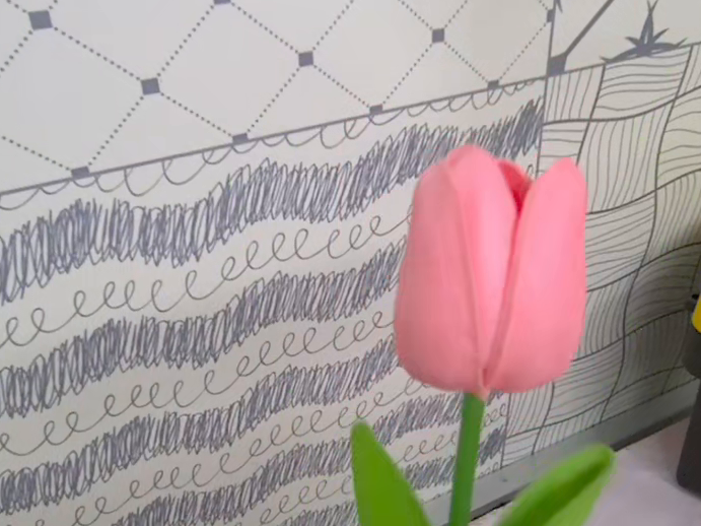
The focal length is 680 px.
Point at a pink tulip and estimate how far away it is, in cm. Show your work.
Location: (492, 265)
Edge pixels: (477, 395), (512, 164)
Apparent span = sqrt((512 - 477)^2 + (395 - 164)^2) = 234 px
Physical span ≈ 3.8 cm
Distance from the camera = focal length * physical span / apparent span = 680 * 3.8 / 234 = 11.0 cm
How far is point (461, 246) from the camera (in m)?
0.115
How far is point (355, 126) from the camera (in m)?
0.327
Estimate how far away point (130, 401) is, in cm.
34.2
